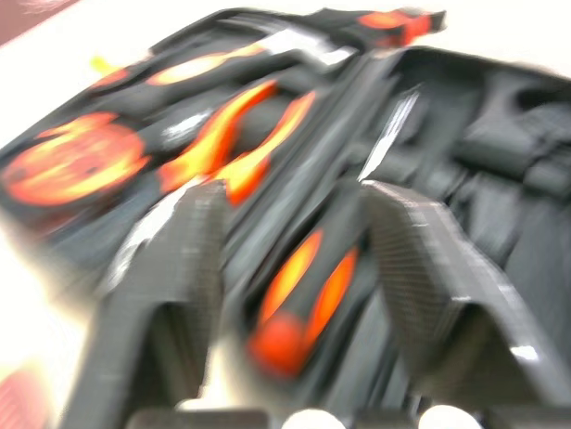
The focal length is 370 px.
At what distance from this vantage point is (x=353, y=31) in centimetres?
25.5

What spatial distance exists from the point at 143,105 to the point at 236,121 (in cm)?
5.7

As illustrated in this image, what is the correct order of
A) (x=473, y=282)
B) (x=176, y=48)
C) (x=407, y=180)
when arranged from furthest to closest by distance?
1. (x=176, y=48)
2. (x=407, y=180)
3. (x=473, y=282)

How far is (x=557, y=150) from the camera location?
206mm

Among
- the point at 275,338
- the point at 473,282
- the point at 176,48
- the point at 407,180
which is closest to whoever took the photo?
the point at 473,282

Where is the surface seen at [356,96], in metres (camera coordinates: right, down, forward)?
(0.042, -0.070, 0.216)

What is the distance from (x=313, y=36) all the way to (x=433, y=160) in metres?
0.13

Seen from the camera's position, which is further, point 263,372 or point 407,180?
point 407,180

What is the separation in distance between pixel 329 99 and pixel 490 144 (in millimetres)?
94

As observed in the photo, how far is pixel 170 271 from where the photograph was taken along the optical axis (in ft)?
0.20

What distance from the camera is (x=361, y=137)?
20.1 centimetres

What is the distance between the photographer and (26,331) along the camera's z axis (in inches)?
6.53

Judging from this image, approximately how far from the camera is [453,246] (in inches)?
2.63

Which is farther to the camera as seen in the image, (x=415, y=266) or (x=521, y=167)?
(x=521, y=167)

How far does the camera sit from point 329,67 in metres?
0.24

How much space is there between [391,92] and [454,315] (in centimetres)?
19.7

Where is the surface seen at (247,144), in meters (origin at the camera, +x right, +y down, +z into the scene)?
(-0.021, -0.040, 0.208)

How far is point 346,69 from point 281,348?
0.606 feet

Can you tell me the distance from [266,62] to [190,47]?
0.06 meters

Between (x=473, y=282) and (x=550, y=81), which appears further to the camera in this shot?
(x=550, y=81)

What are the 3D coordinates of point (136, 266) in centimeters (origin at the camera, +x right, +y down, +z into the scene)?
(-2.6, 0.9, 6.3)

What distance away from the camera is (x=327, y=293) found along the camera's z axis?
14.0cm

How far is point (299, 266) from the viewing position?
0.14 metres
